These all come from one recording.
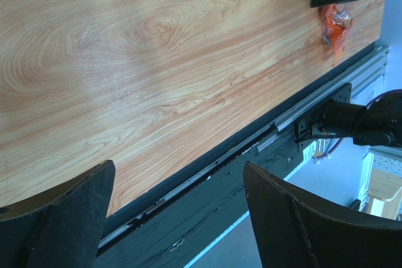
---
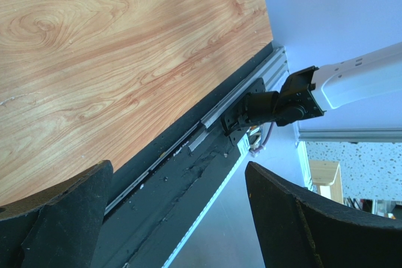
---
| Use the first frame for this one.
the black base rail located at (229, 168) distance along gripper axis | 0.117 m |
